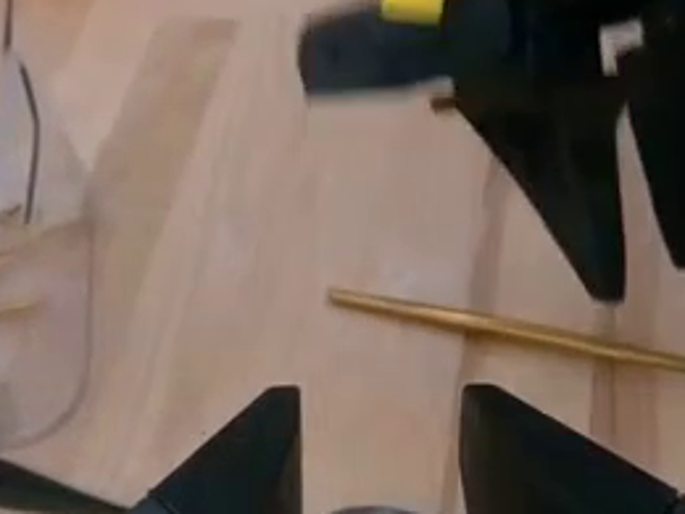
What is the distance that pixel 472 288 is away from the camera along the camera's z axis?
0.340 m

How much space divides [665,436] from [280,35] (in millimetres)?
275

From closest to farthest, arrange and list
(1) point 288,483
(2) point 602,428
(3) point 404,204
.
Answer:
(1) point 288,483
(2) point 602,428
(3) point 404,204

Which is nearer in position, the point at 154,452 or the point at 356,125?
the point at 154,452

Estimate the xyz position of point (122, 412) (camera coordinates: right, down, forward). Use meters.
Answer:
(-0.087, 0.061, 0.331)

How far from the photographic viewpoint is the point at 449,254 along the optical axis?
0.351m

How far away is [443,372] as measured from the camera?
32.0 cm

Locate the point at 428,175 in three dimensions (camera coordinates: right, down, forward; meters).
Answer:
(0.037, -0.035, 0.378)

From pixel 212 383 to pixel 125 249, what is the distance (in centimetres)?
8.5

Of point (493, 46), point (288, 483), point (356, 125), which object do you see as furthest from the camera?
point (356, 125)

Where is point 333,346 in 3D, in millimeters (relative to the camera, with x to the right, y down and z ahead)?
(-4, 35, 334)

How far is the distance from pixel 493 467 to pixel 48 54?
44.4 cm

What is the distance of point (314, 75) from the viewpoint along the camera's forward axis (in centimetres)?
21.1

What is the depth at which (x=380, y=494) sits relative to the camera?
29.6cm

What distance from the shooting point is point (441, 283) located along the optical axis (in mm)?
344

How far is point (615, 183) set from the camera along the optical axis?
0.242m

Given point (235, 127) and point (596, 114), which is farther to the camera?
point (235, 127)

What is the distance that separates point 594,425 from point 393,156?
0.150 m

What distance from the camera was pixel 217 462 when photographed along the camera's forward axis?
7.9 cm

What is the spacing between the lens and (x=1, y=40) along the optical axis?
1.585ft

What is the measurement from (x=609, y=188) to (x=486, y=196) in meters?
0.125

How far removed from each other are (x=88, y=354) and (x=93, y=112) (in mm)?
147

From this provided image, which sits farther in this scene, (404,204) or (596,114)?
(404,204)
